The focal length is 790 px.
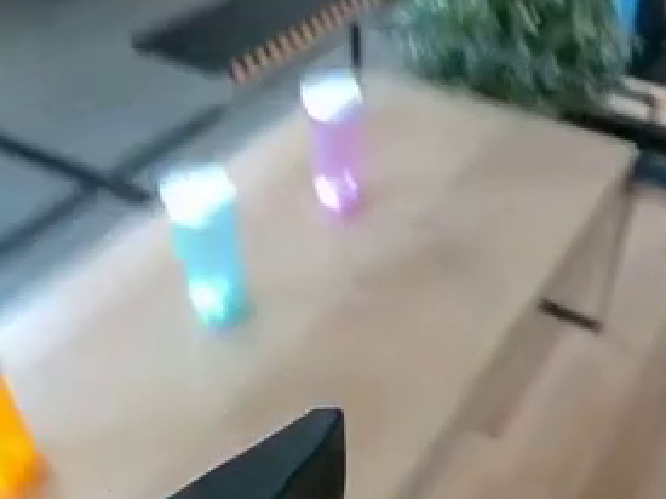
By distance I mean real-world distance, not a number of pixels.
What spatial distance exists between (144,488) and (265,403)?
0.05m

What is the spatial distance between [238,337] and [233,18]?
9.388 ft

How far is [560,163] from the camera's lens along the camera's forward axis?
1.445 ft

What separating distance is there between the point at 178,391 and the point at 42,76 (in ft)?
8.56

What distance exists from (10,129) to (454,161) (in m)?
2.25

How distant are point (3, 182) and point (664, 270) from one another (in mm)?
1997

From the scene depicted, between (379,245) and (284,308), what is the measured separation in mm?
62

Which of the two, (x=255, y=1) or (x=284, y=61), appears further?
(x=255, y=1)

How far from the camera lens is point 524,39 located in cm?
56.3

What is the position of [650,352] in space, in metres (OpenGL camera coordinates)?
(0.221, -0.071, -0.519)

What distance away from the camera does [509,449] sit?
0.46 metres

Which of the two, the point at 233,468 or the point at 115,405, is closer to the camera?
the point at 233,468

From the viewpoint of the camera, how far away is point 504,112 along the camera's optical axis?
489mm

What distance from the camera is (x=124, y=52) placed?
9.324 feet

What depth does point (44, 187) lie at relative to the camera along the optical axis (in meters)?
2.21

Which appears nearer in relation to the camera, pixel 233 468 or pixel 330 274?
pixel 233 468

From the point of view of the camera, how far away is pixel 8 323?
0.36 meters

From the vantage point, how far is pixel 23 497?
0.29 m

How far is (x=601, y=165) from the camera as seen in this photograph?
1.432 ft

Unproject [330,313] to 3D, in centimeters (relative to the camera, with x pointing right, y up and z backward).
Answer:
(0.0, -2.9, -35.4)

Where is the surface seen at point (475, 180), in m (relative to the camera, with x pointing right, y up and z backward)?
(0.079, 0.038, -0.431)

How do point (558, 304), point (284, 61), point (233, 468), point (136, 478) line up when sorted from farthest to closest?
point (284, 61)
point (558, 304)
point (136, 478)
point (233, 468)

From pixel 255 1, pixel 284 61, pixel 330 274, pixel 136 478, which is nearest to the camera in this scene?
pixel 136 478
